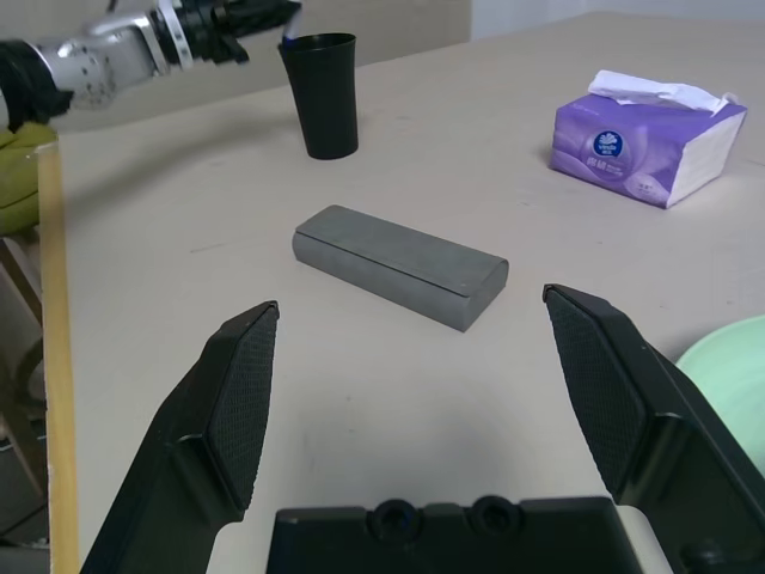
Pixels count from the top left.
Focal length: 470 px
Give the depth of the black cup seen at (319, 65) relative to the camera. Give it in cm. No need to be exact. ~47 cm
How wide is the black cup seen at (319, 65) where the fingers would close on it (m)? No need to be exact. ~0.06 m
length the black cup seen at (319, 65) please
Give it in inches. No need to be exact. ~5 in
